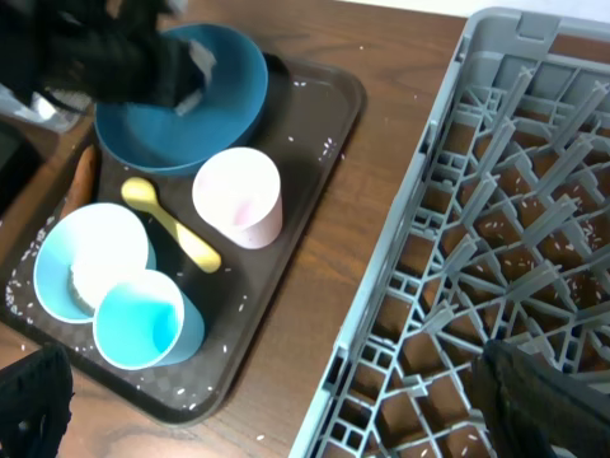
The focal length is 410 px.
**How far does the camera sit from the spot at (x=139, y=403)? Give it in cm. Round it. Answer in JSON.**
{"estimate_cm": 37}

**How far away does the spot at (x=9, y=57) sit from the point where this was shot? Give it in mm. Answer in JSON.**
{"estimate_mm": 247}

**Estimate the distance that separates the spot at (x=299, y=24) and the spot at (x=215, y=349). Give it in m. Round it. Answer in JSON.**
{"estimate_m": 0.41}

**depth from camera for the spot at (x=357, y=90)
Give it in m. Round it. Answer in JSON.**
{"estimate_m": 0.47}

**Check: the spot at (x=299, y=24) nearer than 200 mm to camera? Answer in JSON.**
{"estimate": false}

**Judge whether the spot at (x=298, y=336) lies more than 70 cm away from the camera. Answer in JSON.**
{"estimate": false}

